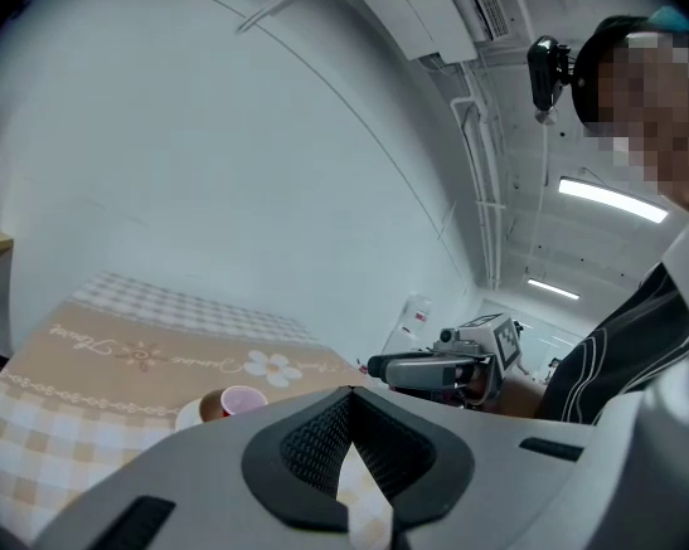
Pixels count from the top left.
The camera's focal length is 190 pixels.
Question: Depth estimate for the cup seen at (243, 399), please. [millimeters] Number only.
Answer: 266

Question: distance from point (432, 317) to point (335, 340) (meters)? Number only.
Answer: 1.792

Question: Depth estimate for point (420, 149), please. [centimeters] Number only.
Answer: 157.6

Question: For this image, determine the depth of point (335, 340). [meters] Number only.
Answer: 1.475

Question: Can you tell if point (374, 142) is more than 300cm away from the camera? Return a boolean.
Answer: false

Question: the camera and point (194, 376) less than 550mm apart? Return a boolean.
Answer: true

